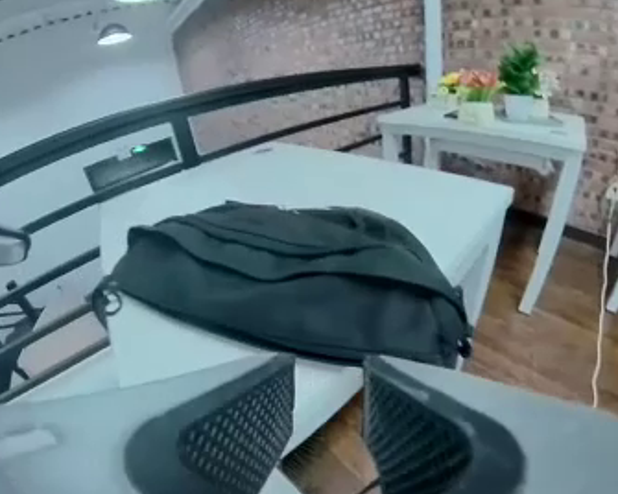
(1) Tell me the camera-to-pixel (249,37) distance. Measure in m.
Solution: 2.68 metres
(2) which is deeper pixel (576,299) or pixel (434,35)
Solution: pixel (434,35)
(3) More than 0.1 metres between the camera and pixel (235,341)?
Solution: yes
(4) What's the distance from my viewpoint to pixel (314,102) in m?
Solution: 2.48 metres
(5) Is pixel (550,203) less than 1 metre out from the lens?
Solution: no
